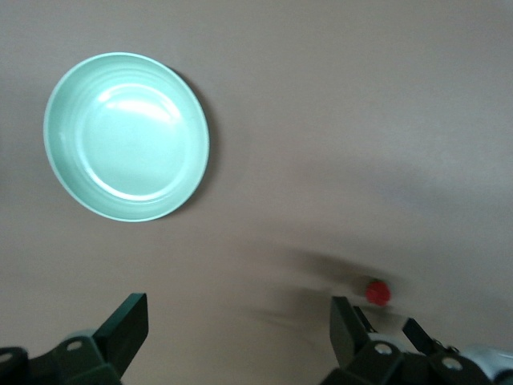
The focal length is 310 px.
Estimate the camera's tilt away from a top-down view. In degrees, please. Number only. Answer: 12
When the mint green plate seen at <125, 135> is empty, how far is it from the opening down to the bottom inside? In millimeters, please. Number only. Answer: 19
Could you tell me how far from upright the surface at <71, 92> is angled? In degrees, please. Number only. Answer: 62
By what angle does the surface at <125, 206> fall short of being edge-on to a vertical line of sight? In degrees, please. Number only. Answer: 63
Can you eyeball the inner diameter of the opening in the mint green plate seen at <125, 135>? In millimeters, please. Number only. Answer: 191
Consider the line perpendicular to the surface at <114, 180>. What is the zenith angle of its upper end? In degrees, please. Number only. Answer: 2
